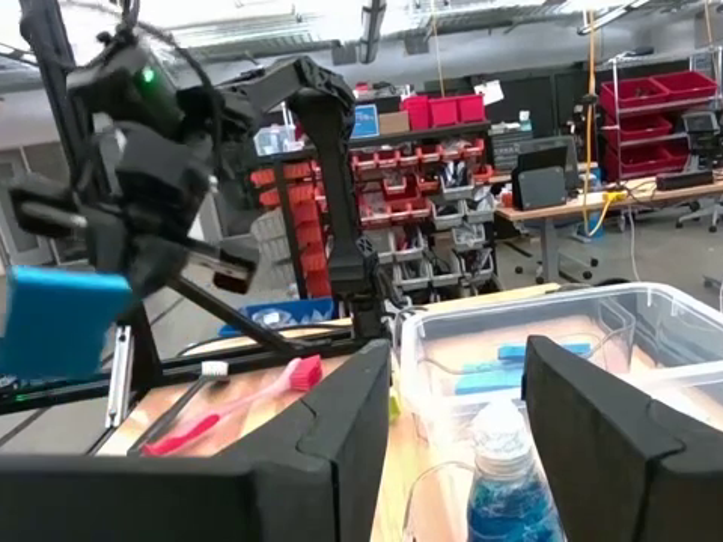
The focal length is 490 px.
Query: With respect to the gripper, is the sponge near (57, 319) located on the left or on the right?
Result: Left.
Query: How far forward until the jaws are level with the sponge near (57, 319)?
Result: Around 7.5 inches.
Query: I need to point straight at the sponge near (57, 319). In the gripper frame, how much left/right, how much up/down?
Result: Left: 9.5 inches / down: 3.4 inches.
